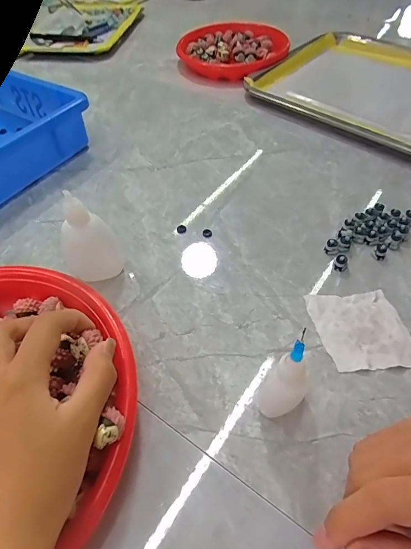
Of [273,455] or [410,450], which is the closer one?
[410,450]

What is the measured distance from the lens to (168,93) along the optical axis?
53.1cm

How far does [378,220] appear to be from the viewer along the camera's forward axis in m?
0.34

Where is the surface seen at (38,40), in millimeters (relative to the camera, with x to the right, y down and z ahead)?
(-312, -438, 665)

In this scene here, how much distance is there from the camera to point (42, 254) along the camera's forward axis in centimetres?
34.2

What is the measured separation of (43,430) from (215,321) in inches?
5.93

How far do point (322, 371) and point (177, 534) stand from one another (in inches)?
5.47

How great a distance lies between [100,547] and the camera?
0.20 m

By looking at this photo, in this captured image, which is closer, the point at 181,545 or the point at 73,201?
the point at 181,545

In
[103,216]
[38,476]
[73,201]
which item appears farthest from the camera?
[103,216]

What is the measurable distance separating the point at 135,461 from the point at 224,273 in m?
0.16

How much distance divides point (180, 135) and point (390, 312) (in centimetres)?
33.0

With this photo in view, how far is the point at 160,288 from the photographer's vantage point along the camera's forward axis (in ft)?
1.02

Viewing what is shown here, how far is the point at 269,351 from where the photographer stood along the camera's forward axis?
27.0 cm

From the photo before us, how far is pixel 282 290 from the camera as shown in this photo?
303 millimetres

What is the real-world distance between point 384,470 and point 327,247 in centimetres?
19.4

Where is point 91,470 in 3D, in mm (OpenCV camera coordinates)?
(-68, 117, 212)

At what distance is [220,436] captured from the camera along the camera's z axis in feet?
0.77

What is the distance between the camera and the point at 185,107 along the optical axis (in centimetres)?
50.6

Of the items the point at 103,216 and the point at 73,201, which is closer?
the point at 73,201

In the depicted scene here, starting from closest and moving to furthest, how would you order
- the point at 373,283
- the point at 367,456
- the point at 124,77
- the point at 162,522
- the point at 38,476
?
the point at 38,476
the point at 367,456
the point at 162,522
the point at 373,283
the point at 124,77

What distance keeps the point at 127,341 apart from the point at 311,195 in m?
0.25

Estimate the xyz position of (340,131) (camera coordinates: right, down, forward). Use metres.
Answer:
(0.165, -0.174, 0.434)
